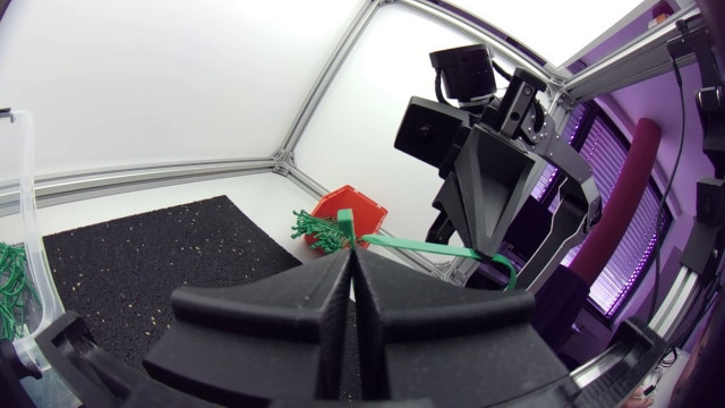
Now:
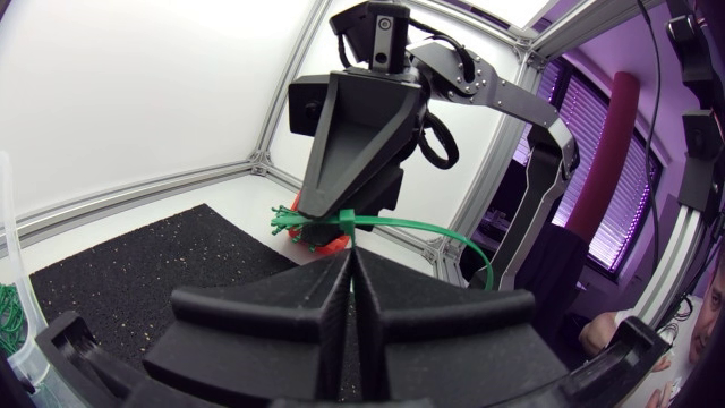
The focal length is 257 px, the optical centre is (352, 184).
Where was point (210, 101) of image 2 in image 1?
[244, 94]
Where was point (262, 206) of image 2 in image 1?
[281, 207]
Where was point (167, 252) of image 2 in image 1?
[182, 238]
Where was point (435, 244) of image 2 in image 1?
[443, 267]
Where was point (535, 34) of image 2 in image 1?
[569, 75]
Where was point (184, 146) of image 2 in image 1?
[211, 135]
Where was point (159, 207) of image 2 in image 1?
[178, 192]
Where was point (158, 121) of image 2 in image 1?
[190, 107]
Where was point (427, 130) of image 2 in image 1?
hidden
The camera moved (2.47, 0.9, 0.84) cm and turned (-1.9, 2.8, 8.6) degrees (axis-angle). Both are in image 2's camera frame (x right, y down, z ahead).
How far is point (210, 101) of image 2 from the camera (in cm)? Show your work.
In image 1: (244, 94)
Lens distortion: too large to triangulate
Depth by eye ≈ 56.2 cm
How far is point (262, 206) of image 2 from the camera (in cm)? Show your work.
In image 1: (281, 207)
Lens distortion: small
With the camera's turn undone = (281, 207) rotated by (1.9, -2.8, -8.6) degrees = (271, 210)
Parallax in x = 271 - 262 = 9 px, too small to triangulate
Depth by eye ≈ 66.7 cm
